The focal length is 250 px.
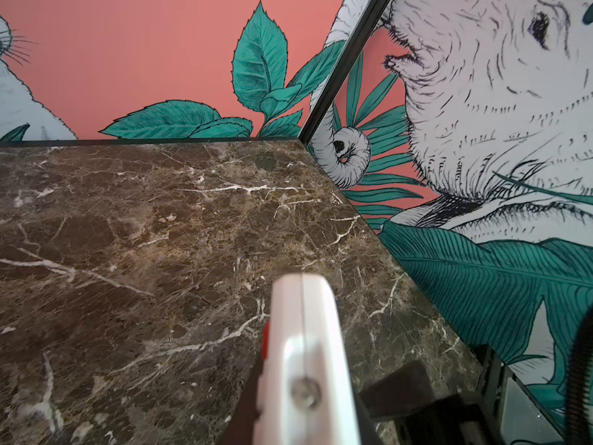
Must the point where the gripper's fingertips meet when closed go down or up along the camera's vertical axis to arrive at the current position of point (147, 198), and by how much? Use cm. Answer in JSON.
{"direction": "up", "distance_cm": 8.6}

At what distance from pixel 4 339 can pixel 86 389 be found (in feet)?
0.299

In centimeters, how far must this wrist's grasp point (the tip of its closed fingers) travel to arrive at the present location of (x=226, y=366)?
27.6

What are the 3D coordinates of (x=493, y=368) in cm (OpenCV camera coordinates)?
(43.7, 30.1, 55.9)

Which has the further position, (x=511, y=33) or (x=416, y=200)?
(x=416, y=200)

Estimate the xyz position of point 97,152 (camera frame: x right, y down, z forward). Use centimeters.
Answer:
(-33.5, -11.0, 41.8)

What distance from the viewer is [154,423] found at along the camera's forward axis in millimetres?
66

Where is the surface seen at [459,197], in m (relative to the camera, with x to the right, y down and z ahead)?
(0.377, -0.054, 0.572)

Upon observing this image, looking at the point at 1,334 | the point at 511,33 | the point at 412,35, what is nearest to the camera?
the point at 1,334

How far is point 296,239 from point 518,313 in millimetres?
508

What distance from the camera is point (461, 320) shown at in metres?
0.631

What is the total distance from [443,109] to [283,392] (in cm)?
65.9

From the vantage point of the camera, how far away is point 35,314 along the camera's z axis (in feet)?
0.887

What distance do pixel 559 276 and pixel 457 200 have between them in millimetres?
220

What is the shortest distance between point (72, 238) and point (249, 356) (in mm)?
275

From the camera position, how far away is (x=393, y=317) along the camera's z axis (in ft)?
1.685

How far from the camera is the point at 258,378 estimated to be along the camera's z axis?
6.7 centimetres

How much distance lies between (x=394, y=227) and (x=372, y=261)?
0.165 meters

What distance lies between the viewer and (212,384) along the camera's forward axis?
1.012 ft

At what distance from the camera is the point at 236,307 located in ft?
1.236

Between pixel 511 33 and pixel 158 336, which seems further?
pixel 511 33

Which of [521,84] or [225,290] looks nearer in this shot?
[225,290]

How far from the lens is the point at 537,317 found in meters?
0.525

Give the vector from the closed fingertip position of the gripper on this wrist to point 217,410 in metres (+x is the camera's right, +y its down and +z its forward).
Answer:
(-0.091, 0.156, 0.200)

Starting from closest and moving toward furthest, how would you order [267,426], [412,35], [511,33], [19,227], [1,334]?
[267,426] < [1,334] < [19,227] < [511,33] < [412,35]

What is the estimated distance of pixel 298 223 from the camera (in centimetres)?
54.8

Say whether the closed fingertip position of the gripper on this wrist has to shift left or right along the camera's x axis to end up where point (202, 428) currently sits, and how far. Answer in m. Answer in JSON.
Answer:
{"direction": "left", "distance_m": 0.103}
